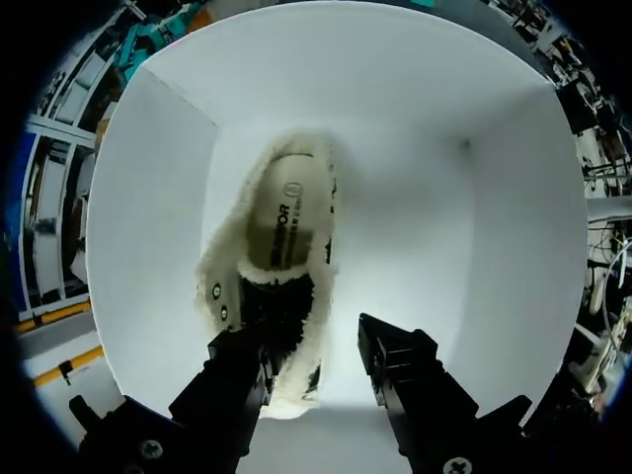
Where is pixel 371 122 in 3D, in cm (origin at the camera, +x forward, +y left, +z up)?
(17.9, -5.0, 11.9)

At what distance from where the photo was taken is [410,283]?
186 mm

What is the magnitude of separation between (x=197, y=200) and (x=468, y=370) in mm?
324

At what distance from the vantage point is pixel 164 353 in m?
0.141

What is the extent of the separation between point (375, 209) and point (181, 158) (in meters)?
0.190

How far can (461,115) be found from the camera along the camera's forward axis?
0.423 ft

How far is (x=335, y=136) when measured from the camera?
18.3 cm

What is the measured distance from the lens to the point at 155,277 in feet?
0.454

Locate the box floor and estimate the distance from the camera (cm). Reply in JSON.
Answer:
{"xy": [415, 218], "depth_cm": 18.4}

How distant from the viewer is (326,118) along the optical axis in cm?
17.9

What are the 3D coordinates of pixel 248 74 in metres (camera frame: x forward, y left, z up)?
(0.110, 0.054, 0.125)

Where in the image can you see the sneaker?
(286,237)

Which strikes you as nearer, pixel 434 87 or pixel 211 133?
pixel 434 87

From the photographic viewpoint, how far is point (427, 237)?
18.5 centimetres

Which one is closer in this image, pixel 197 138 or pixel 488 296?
pixel 488 296

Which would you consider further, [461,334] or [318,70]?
[461,334]

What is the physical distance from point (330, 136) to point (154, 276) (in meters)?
0.207

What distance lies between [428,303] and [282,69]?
0.795ft

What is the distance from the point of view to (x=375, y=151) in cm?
18.3
